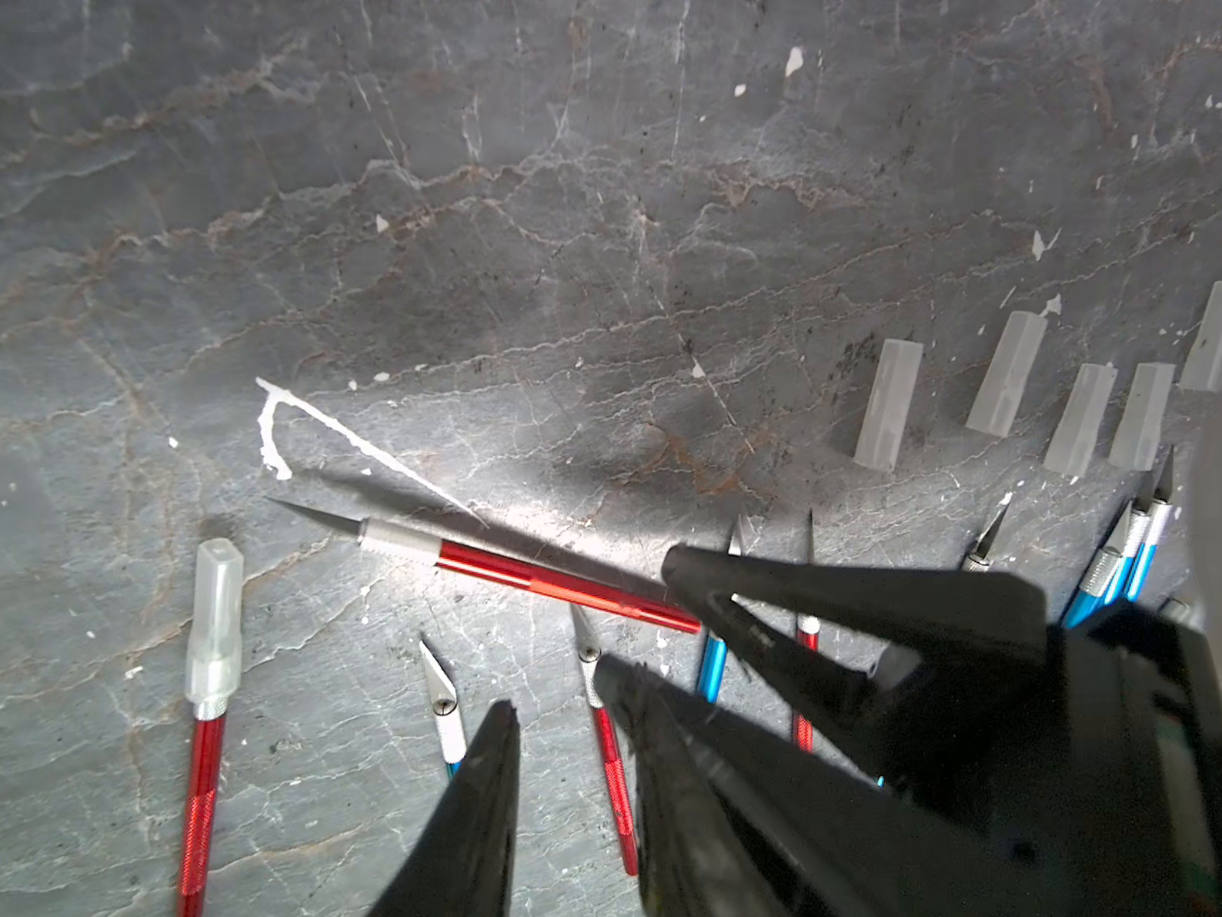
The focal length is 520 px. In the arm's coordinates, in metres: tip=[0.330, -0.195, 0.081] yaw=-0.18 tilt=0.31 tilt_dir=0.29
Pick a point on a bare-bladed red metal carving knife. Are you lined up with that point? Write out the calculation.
Bare-bladed red metal carving knife: at (528, 573)
Going straight down, the gripper lands at: (515, 547)
Error right in the image ≈ 0.003 m
Error up in the image ≈ -0.008 m
Image right, in the arm's axes = (cos(yaw), sin(yaw)) = (cos(-0.18), sin(-0.18)) = (0.984, -0.179)
Image up, in the arm's axes = (-sin(yaw), cos(yaw)) = (0.179, 0.984)
Move = error right × image right + error up × image up = 0.003 × (0.984, -0.179) + (-0.008) × (0.179, 0.984) = (0.002, -0.008) m
New position = tip + move = (0.330, -0.195) + (0.002, -0.008) = (0.332, -0.203) m
Length of the move = √(0.002² + (-0.008)²) = 0.008 m
Lined up (within 0.02 m)? 0.008 < 0.02, so yes
